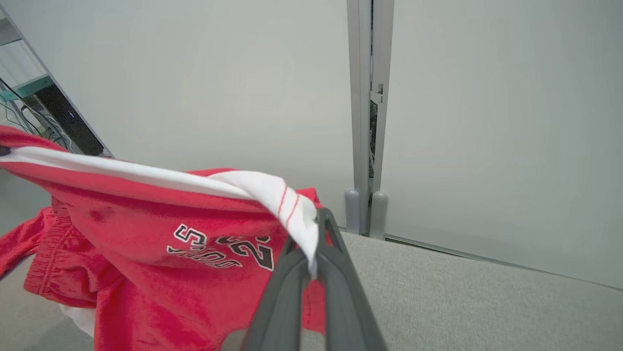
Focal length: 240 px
Based on this photo, what's the distance between the grey post at (x=365, y=122) and the spot at (x=97, y=18) in inches? A rough figure will do. Answer: about 25 inches
Of the two, the spot at (x=389, y=19) and the grey post at (x=365, y=122), which is closest to the camera? Answer: the spot at (x=389, y=19)
Estimate the distance from the camera to the spot at (x=569, y=53). In inches, please. A rough figure will do. Answer: about 12 inches
Distance of the spot at (x=253, y=106) from the lens in inches? A rough figure will do. Answer: about 21 inches
what depth is the spot at (x=463, y=240) at
In inches, please. A rough figure will do. Answer: about 22 inches
